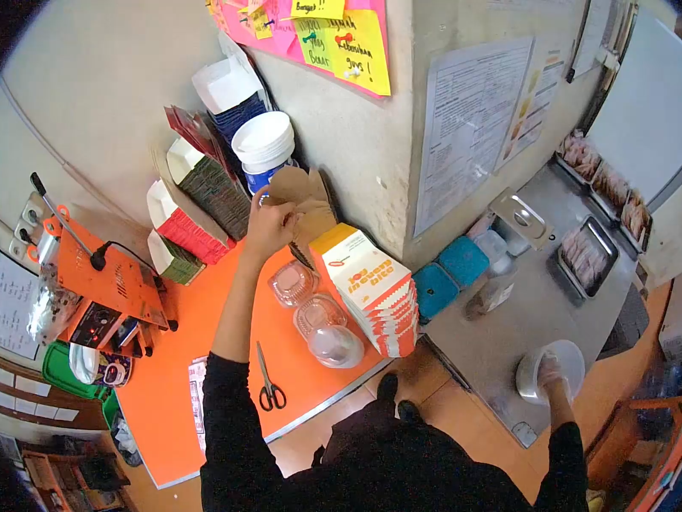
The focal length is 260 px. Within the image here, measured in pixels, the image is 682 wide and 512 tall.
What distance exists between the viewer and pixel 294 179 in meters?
0.578

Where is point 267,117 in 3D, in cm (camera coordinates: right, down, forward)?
(-15.7, -28.4, 47.5)

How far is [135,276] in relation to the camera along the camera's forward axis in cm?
69.0

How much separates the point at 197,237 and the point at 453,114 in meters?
0.735

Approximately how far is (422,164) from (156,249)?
86.9cm

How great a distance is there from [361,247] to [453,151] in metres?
0.268

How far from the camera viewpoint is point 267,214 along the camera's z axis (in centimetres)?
41.7

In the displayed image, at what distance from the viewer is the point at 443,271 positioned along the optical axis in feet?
1.953

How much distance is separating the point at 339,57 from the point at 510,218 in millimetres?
611

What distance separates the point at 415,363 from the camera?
1.297 meters

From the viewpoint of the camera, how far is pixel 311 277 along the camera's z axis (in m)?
0.730

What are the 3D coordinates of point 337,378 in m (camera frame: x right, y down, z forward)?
(-0.014, 0.394, 0.785)

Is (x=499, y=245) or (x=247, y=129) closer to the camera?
(x=247, y=129)

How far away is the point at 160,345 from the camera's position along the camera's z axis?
2.462 ft

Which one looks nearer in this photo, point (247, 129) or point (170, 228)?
point (247, 129)

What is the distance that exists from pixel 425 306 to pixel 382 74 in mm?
550

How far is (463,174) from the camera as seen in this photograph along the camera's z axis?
1.122ft

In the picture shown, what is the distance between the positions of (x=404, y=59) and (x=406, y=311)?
1.223 feet

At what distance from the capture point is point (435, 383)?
46.87 inches

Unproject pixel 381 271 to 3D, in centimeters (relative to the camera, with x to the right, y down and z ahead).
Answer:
(7.0, 2.8, 45.3)
